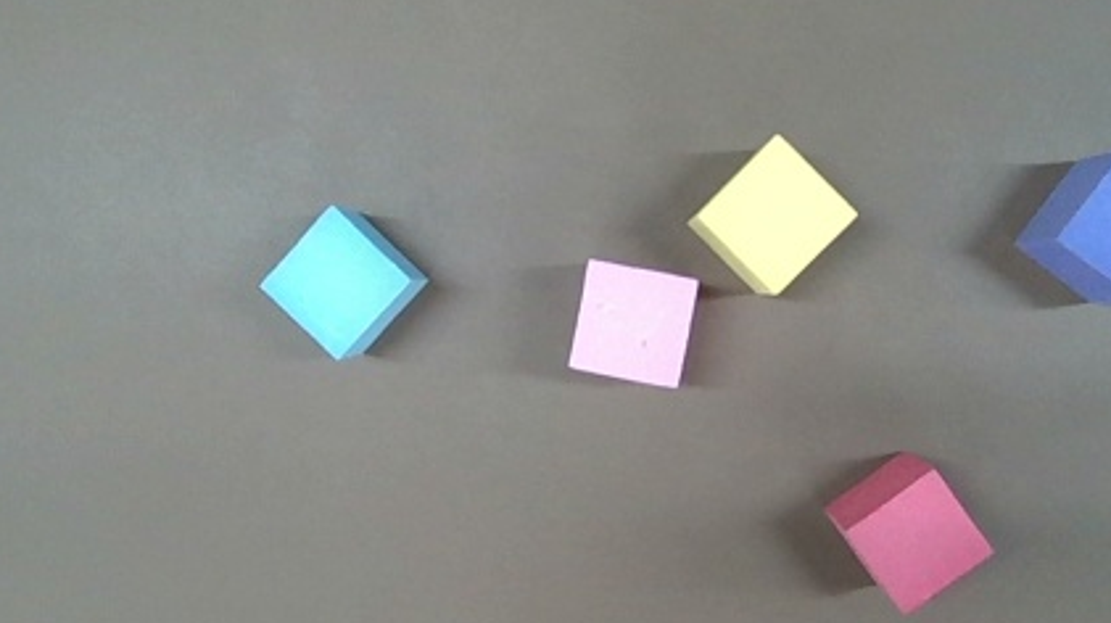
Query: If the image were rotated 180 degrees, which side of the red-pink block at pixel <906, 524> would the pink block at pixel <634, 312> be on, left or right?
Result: right
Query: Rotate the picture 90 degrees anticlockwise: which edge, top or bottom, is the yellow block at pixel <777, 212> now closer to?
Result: top
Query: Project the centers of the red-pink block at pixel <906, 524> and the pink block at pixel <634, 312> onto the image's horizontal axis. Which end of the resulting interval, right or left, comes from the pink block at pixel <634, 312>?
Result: left
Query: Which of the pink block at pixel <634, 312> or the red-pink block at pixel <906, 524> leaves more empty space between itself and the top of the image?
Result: the red-pink block
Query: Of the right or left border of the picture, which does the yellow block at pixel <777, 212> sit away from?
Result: left
